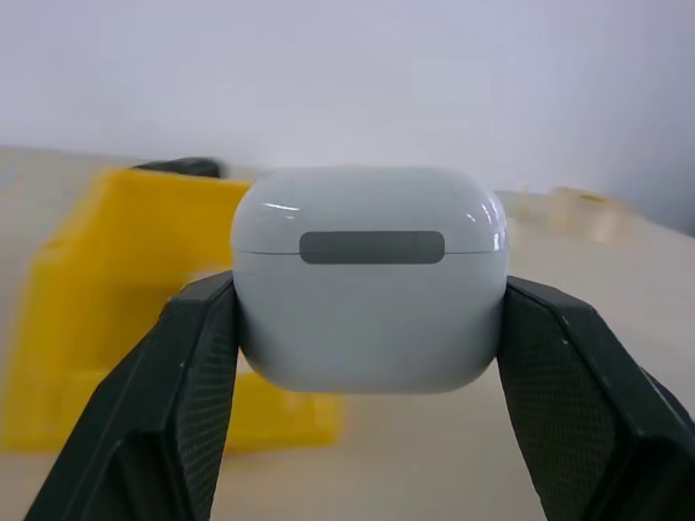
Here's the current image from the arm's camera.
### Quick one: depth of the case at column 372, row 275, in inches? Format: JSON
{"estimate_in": 3.4}

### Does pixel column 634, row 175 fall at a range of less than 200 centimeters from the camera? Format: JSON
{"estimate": true}

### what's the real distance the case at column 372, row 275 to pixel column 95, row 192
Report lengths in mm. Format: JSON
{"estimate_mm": 224}

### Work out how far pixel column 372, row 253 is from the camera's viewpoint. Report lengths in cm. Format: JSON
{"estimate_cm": 8.5}

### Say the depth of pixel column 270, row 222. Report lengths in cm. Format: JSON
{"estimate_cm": 8.5}

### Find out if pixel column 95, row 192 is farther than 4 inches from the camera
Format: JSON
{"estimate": true}

